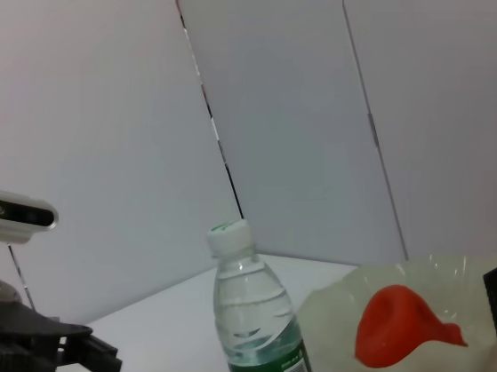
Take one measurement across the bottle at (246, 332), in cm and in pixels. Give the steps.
True span ≈ 5.9 cm
Opposite edges: (219, 341), (296, 318)
Span in the image = sqrt((296 - 219)^2 + (341 - 318)^2) = 80 px
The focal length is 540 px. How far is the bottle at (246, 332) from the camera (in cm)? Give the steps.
Depth = focal length * true span / span in the image = 540 * 5.9 / 80 = 39.8 cm
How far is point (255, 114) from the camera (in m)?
0.867
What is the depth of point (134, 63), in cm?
93.2
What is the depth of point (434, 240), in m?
0.634
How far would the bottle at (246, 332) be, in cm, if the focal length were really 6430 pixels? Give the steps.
Depth = focal length * true span / span in the image = 6430 * 5.9 / 80 = 474.2 cm
